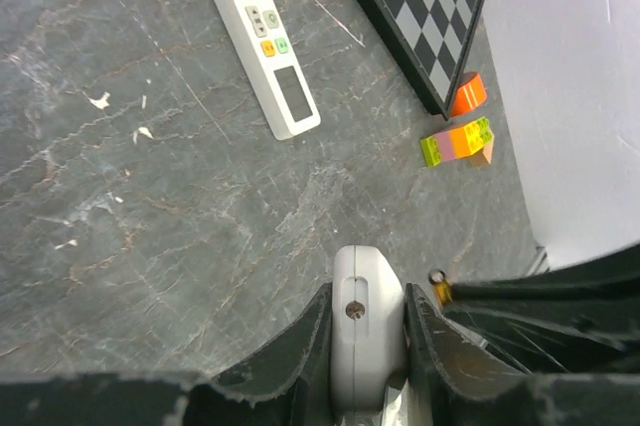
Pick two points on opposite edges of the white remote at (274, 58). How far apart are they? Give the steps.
Actual span ~ 3.7 cm
Edges: (246, 71), (292, 51)
Apparent span = sqrt((292 - 246)**2 + (71 - 51)**2) = 50 px
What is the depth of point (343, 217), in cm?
36.5
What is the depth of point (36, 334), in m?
0.194
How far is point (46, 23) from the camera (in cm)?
20.7
